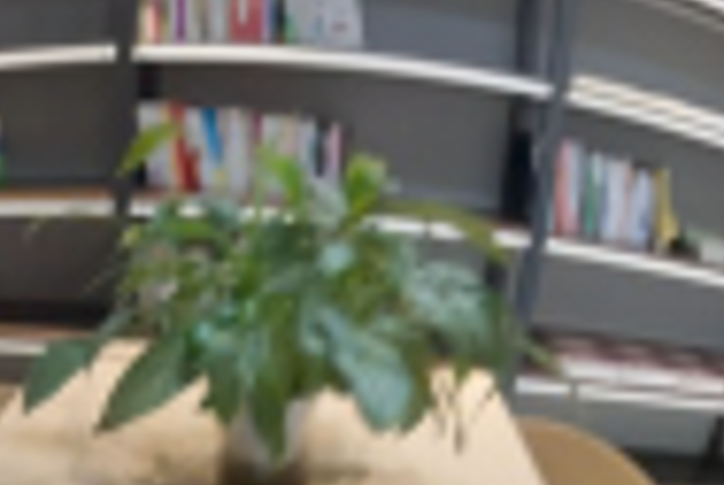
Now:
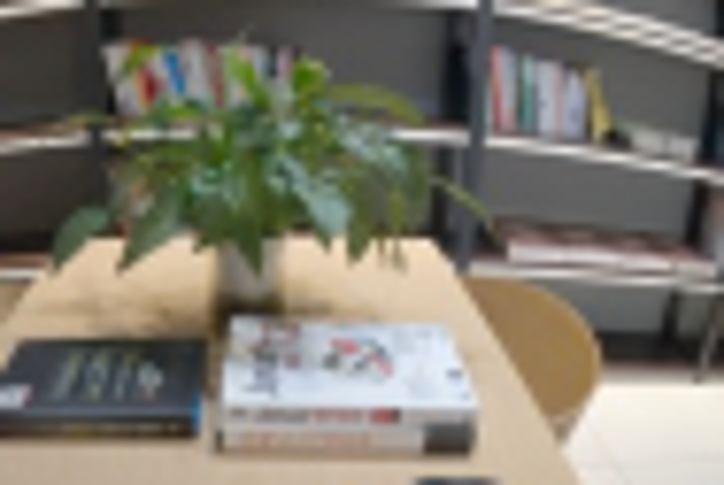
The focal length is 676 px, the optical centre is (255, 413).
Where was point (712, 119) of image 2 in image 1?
out of view
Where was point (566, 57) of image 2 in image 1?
[636, 156]
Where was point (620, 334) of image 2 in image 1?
[664, 456]
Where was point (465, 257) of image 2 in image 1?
[513, 375]
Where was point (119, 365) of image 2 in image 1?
out of view
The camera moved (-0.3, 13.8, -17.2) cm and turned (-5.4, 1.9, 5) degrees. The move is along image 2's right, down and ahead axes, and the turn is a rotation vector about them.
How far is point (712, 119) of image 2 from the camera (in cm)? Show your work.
Same point in image 1: out of view, so can't triangulate
Estimated depth ≈ 193.6 cm
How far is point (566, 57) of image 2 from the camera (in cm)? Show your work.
Same point in image 1: (636, 156)
Lens distortion: too large to triangulate
Estimated depth ≈ 189.4 cm
